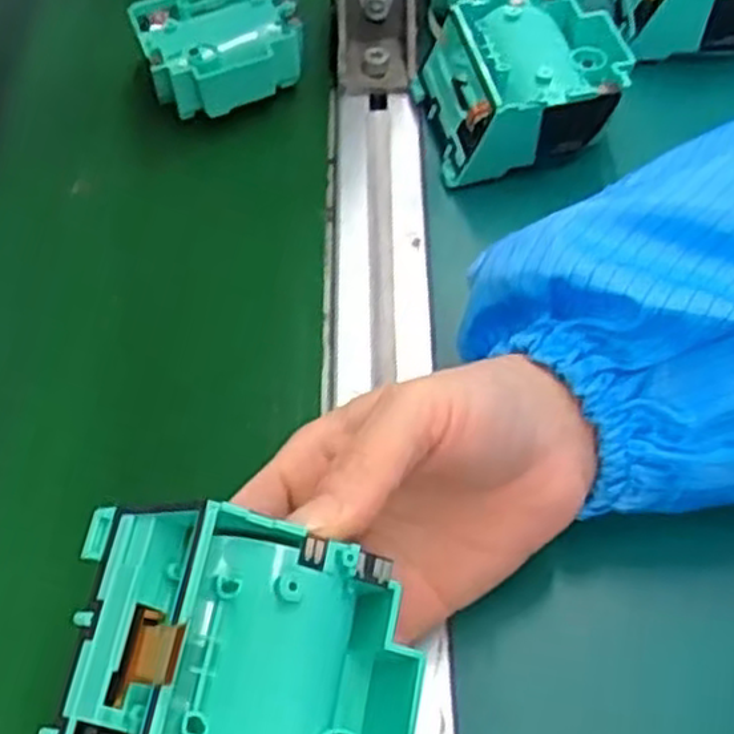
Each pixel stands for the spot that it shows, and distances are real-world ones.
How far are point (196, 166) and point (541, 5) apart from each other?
176 mm

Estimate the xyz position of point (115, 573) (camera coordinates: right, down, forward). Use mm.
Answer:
(-61, 50, 212)

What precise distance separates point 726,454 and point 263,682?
0.155 meters

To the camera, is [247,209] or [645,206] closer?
[645,206]

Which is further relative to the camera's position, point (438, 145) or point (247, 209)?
point (247, 209)

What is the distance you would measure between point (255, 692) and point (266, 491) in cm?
6.8

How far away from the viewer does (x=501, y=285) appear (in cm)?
28.3

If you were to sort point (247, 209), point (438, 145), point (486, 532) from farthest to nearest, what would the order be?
point (247, 209)
point (438, 145)
point (486, 532)

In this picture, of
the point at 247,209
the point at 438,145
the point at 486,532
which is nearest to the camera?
the point at 486,532

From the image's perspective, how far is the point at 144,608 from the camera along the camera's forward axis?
0.207 metres

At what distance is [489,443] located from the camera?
244 millimetres

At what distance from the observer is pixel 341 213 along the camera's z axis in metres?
0.401

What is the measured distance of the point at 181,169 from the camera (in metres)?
0.449

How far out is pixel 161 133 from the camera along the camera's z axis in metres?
0.440

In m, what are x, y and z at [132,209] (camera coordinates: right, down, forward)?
(-0.120, -0.080, 0.453)

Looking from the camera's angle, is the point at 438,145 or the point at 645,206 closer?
the point at 645,206

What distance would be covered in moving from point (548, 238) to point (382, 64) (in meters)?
0.197

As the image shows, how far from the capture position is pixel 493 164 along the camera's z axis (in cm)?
39.2

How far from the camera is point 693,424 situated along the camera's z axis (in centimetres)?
27.4

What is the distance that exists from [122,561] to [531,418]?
11.9cm

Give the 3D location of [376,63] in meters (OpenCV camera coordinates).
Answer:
(0.003, -0.146, 0.443)

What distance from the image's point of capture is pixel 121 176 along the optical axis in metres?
0.444

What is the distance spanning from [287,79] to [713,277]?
0.770 feet
